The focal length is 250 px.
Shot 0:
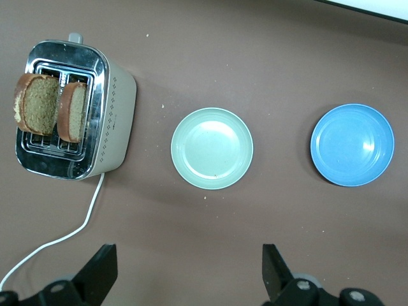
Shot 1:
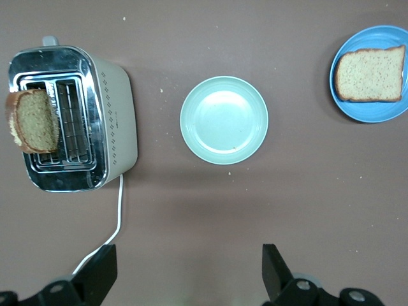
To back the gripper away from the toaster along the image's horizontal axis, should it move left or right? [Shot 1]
right

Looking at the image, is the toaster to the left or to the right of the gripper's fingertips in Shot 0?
left

